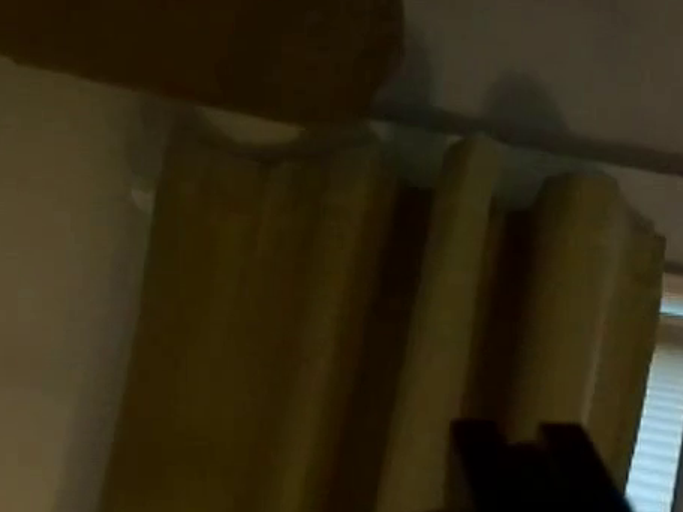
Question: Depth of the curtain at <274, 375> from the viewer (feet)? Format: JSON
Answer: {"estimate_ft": 3.8}

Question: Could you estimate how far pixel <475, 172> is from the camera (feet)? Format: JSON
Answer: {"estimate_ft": 3.9}

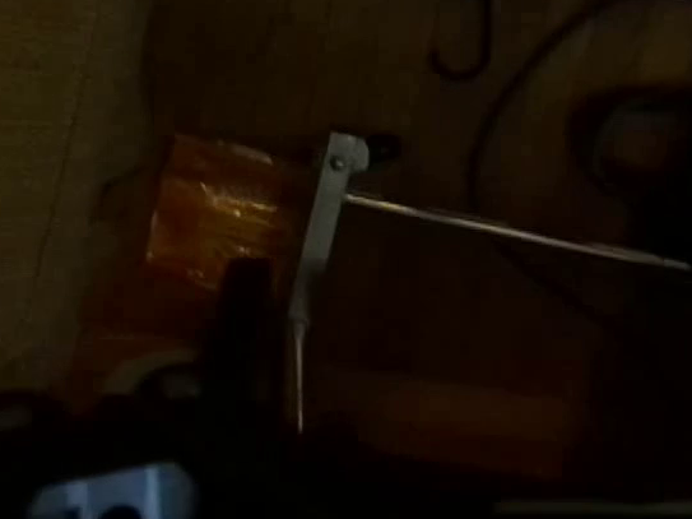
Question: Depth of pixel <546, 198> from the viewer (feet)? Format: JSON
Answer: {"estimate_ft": 3.0}

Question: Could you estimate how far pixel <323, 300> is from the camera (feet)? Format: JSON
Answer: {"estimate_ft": 3.1}

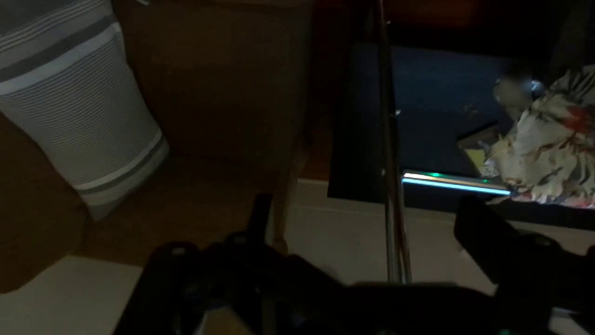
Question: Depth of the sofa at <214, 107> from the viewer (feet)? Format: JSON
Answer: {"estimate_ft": 3.0}

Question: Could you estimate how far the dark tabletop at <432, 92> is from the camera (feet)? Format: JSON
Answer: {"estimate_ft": 2.7}

